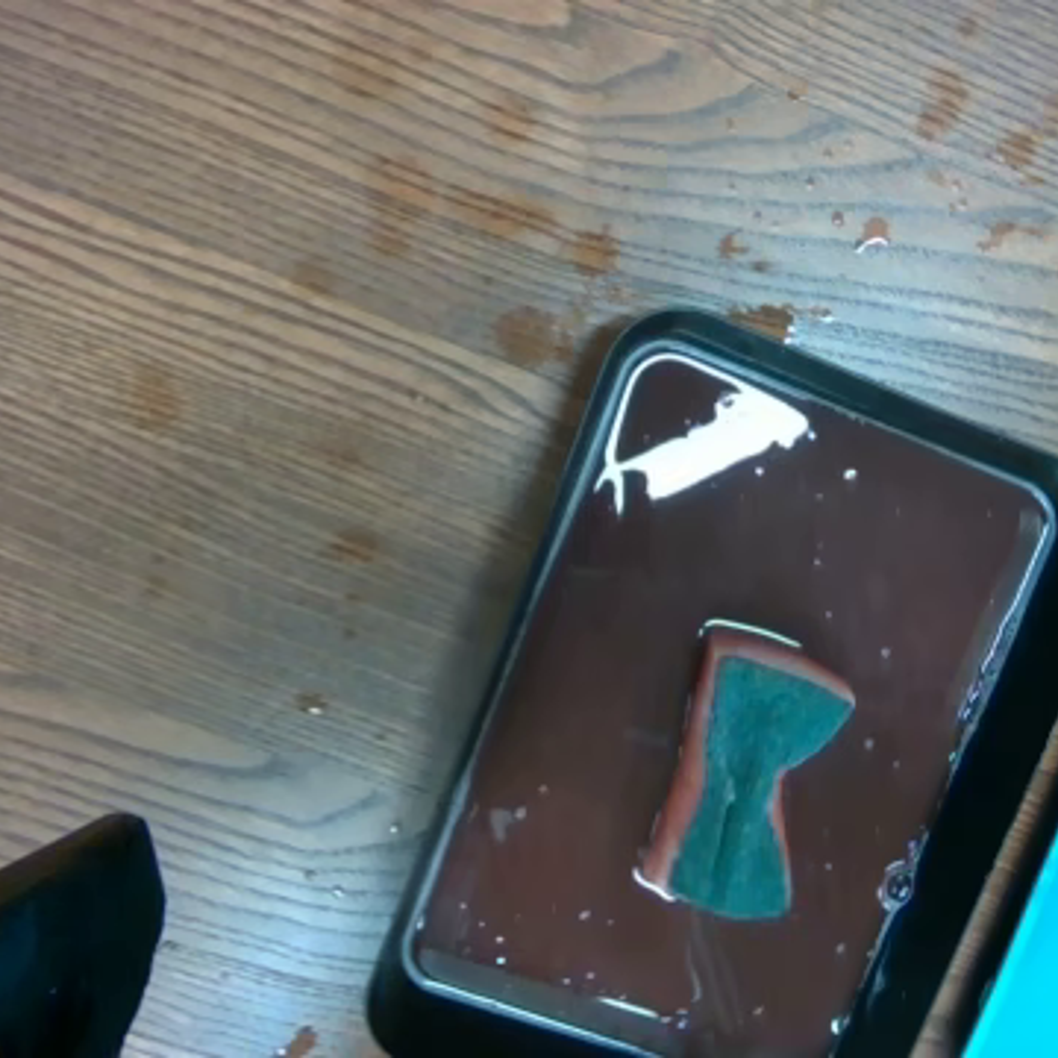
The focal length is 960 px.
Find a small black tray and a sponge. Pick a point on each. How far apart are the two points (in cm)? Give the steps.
Small black tray: at (1035, 671), depth ≈ 34.1 cm
Sponge: at (774, 703), depth ≈ 32.7 cm
Offset across the image ≈ 9.7 cm
Depth offset = 34.1 − 32.7 = 1.4 cm
Total distance = √(offset across the image² + depth offset²) = √(9.7² + 1.4²) = 9.8 cm
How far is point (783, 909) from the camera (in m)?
0.354
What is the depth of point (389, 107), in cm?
32.2
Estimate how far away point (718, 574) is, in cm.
34.4
